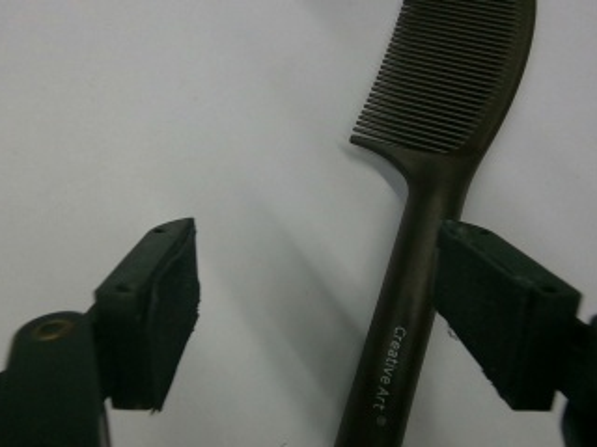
In this image, the depth of the comb seen at x=433, y=177 is roughly 6 in.
Point x=12, y=140 lies at roughly 6 in from the camera.
Point x=454, y=71 sits 6 in from the camera.
As far as I can tell, point x=249, y=345 is 6 in from the camera.
Given point x=131, y=321 and point x=346, y=347, the farther one from the lens is point x=346, y=347.
Point x=6, y=27 lies at roughly 7 in from the camera.
